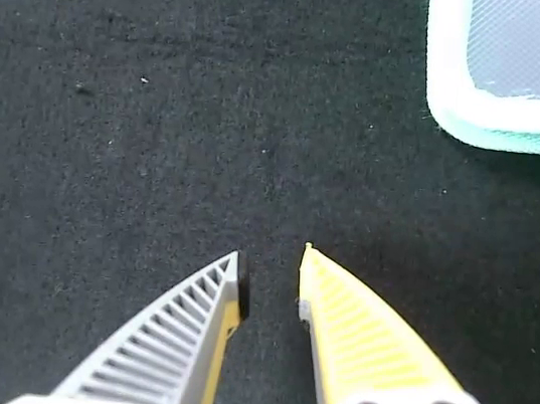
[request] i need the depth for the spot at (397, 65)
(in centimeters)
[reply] 17.0 centimeters.
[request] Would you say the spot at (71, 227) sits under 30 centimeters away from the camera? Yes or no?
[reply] Yes.
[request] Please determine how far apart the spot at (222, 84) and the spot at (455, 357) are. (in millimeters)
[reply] 126 millimeters.
